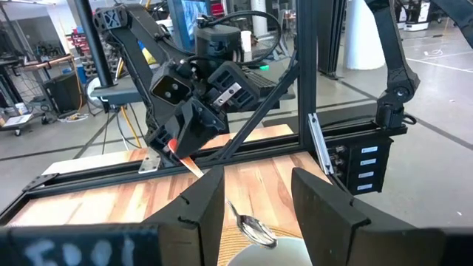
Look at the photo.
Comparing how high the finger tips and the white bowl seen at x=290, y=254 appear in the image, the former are higher.
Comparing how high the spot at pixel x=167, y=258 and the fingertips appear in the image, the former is lower.
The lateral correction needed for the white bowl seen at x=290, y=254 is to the right.
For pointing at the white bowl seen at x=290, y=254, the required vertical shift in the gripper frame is down.
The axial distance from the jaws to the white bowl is 17cm.
